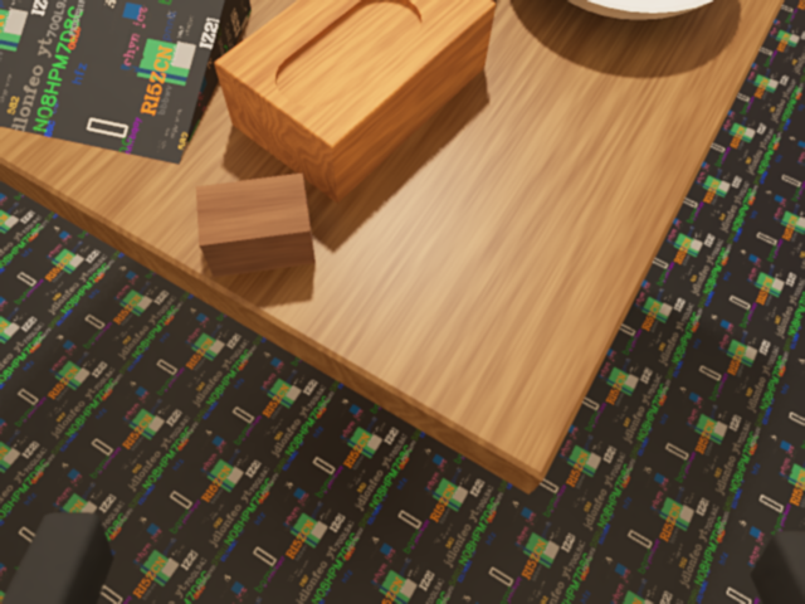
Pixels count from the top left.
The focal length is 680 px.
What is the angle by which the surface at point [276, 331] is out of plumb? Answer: 1°
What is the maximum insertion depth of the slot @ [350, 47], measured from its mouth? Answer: 3 mm
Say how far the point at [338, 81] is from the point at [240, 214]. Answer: 72 mm
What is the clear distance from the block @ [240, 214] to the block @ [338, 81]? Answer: 11 mm
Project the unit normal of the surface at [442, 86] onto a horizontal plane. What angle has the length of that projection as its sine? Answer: 90°
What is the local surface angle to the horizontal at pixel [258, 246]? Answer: 90°
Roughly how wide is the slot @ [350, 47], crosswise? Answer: 32 mm
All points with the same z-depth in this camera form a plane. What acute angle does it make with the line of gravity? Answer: 64°
